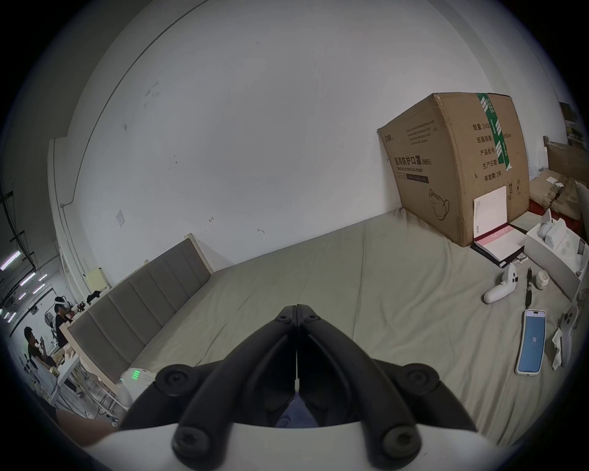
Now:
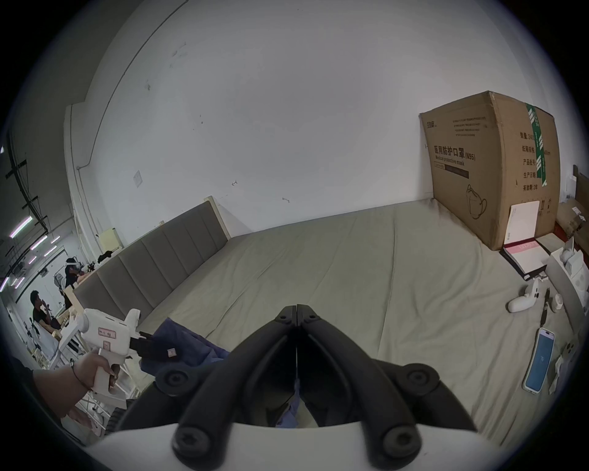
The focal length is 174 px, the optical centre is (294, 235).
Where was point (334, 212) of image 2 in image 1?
[308, 237]
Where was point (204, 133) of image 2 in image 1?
[179, 172]
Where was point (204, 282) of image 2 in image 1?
[191, 317]
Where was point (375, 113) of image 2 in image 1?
[334, 136]
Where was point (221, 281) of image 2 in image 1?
[206, 314]
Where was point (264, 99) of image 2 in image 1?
[231, 136]
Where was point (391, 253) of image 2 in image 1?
[360, 269]
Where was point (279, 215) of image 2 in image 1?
[257, 246]
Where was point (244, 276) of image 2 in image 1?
[226, 307]
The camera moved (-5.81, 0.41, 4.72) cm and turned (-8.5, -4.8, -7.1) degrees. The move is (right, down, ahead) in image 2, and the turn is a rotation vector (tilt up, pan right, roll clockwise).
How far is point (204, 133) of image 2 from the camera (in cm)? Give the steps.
Same point in image 1: (179, 172)
Lens distortion: too large to triangulate
Estimated depth: about 103.3 cm
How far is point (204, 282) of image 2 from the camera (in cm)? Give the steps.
Same point in image 1: (191, 317)
Lens distortion: too large to triangulate
Estimated depth: about 79.5 cm
